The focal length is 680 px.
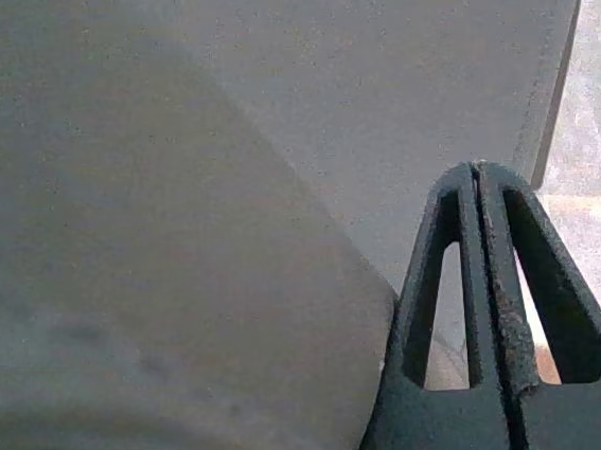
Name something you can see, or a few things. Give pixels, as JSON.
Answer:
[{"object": "backrest cushion", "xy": [7, 193]}]

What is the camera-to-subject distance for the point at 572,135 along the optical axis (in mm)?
851

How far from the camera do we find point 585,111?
86.3 cm

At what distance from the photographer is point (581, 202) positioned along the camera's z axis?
812 millimetres

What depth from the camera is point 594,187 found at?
816 mm
